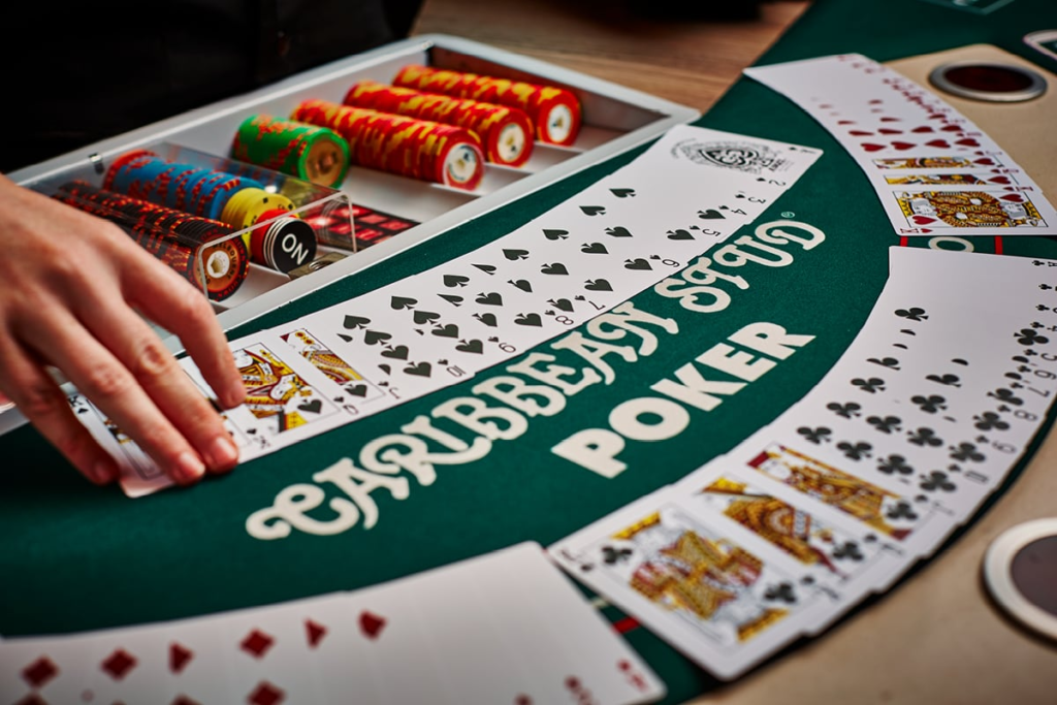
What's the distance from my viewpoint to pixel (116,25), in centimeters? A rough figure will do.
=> 73 cm
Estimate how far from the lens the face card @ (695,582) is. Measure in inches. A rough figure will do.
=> 17 in
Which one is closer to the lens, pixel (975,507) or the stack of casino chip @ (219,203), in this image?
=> Pixel (975,507)
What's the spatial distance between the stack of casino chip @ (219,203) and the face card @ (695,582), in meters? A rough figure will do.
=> 0.30 m
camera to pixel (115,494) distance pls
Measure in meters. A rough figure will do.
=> 0.48 m
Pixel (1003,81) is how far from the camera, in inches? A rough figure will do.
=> 29 in
